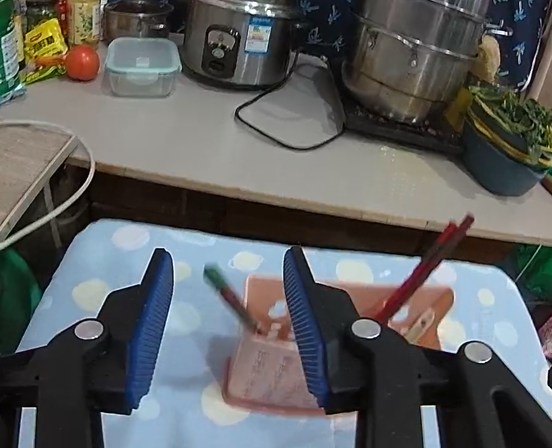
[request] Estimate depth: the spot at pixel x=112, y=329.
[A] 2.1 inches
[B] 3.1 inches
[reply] [B] 3.1 inches
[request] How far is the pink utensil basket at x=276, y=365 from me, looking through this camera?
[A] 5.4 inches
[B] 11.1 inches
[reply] [B] 11.1 inches
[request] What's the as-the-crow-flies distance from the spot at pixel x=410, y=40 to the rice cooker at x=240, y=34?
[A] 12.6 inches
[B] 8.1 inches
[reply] [A] 12.6 inches
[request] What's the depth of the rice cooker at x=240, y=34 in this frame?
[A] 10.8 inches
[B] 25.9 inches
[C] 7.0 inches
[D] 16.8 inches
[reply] [B] 25.9 inches
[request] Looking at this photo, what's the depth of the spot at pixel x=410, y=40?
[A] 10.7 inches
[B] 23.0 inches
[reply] [B] 23.0 inches
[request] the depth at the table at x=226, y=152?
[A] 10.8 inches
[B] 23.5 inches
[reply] [B] 23.5 inches
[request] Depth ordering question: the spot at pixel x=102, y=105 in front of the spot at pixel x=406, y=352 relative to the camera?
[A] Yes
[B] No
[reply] [B] No
